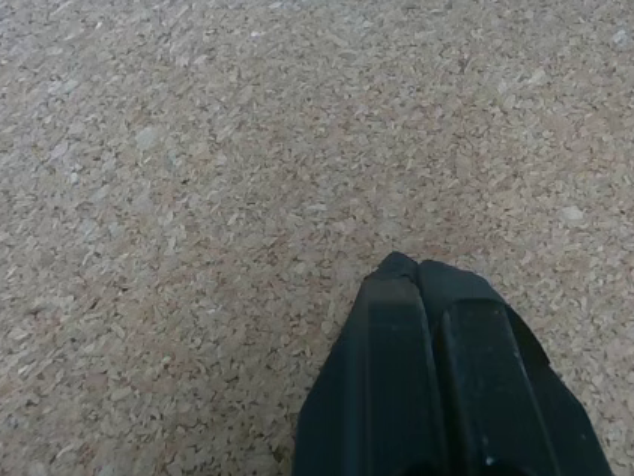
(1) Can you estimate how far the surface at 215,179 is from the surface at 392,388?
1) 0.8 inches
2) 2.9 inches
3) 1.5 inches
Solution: 2
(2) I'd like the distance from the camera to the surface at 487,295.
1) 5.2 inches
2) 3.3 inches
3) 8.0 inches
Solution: 2
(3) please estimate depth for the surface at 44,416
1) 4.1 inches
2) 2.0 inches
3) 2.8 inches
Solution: 1
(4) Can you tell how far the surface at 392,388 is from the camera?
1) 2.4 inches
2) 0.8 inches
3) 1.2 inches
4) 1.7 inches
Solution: 1
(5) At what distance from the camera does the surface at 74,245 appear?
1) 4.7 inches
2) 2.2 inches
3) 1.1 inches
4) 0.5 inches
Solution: 1
